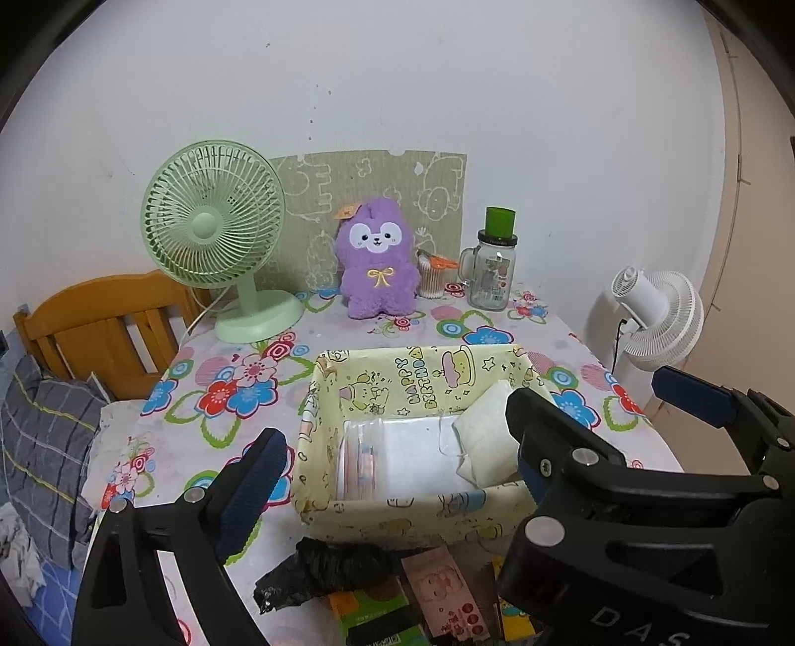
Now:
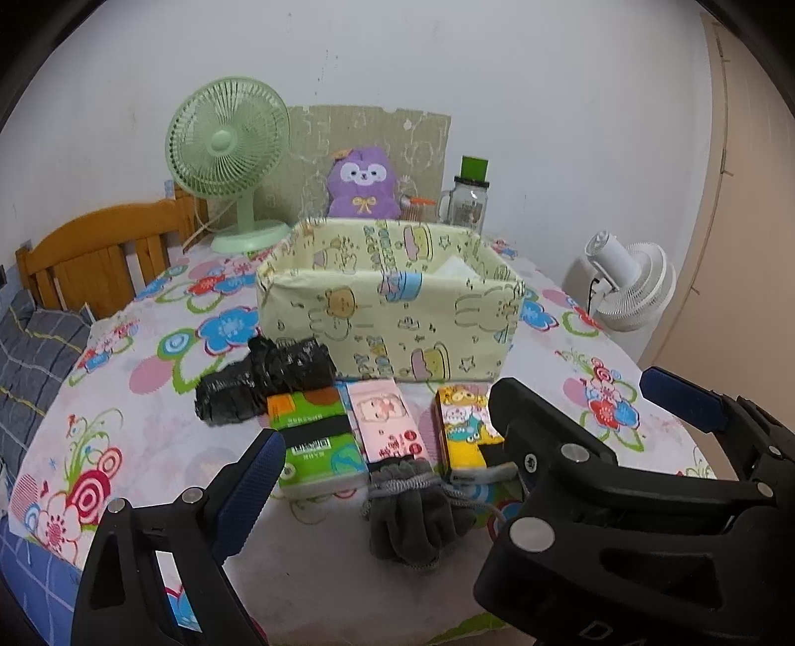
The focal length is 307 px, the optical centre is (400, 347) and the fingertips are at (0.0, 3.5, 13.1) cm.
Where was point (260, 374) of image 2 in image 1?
[317, 576]
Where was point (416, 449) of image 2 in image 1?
[473, 619]
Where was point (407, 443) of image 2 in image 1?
[465, 615]
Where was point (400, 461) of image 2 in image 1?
[461, 643]
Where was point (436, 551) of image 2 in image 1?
out of view
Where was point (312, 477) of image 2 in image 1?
out of view
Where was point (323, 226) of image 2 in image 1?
[346, 361]
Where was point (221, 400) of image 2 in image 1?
[282, 601]
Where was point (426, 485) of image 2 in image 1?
out of view
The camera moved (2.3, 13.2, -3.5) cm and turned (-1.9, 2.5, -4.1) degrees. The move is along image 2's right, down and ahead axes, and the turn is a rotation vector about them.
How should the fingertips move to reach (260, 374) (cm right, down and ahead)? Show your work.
Match in image 1: (317, 576)
Lens distortion: too large to triangulate
Depth by eye ≈ 20.0 cm
Right of the camera ≈ -9.9 cm
Down from the camera ≈ 2.0 cm
Offset = (right, down, depth) − fingertips = (-9.9, 2.0, 20.0) − (0.0, 3.5, 13.1) = (-9.9, -1.5, 6.9) cm
If I closed now, would that point be between the fingertips? no
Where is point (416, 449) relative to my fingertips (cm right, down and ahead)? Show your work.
Match in image 1: (473, 619)
Lens distortion: too large to triangulate
Depth by eye ≈ 19.8 cm
Right of the camera ≈ 1.0 cm
Down from the camera ≈ 6.9 cm
Offset = (right, down, depth) − fingertips = (1.0, 6.9, 19.8) − (0.0, 3.5, 13.1) = (1.0, 3.4, 6.7) cm
If I closed now, would that point be between the fingertips? no
